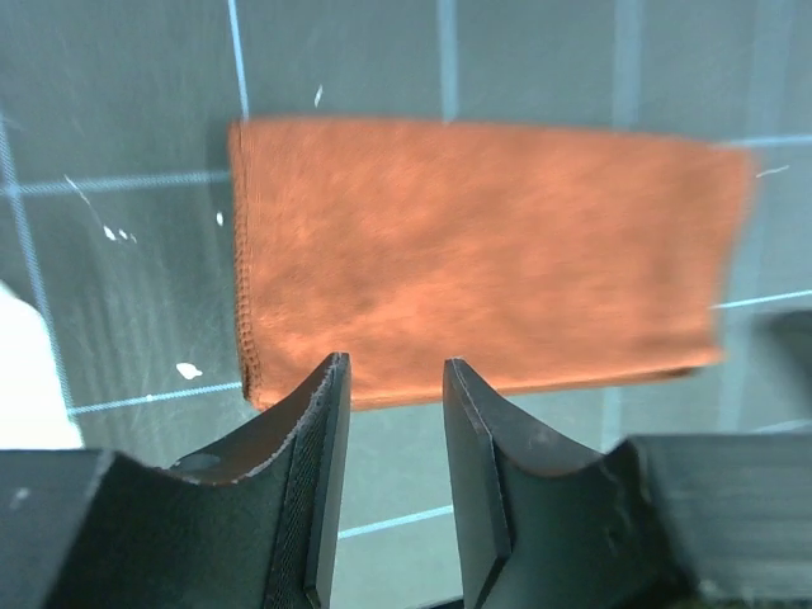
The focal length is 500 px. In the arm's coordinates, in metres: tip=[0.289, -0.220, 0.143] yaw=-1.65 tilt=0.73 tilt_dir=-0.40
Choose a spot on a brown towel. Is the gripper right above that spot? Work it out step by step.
Brown towel: at (548, 256)
Where the gripper would land: (340, 304)
Offset right in the picture ≈ 0.120 m
Offset up in the picture ≈ 0.021 m
Picture right, in the arm's axes = (cos(yaw), sin(yaw)) = (cos(-1.65), sin(-1.65)) = (-0.079, -0.997)
Picture up, in the arm's axes = (-sin(yaw), cos(yaw)) = (0.997, -0.079)
Move = offset right × picture right + offset up × picture up = 0.120 × (-0.079, -0.997) + 0.021 × (0.997, -0.079) = (0.011, -0.121) m
Goal = tip + move = (0.289, -0.220) + (0.011, -0.121) = (0.300, -0.341) m
Distance to move = √(0.011² + (-0.121)²) = 0.121 m
Lined up (within 0.02 m)? 0.121 ≥ 0.02, so no
